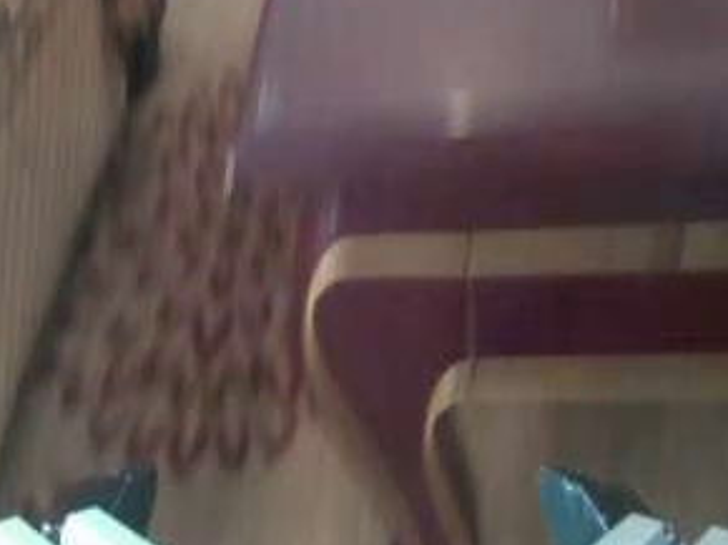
estimated depth of pixel column 154, row 161: 1.197 m
deeper object, pixel column 111, row 285 vs pixel column 197, row 523: pixel column 111, row 285
distance from camera to pixel column 23, row 475: 0.924 m
straight-line distance pixel column 197, row 523 to pixel column 23, row 475: 0.222 m
depth at pixel column 284, row 538: 0.850 m
pixel column 139, row 33 depth value: 1.159 m
Euclidean distance pixel column 111, row 285 to pixel column 154, row 161: 0.185 m
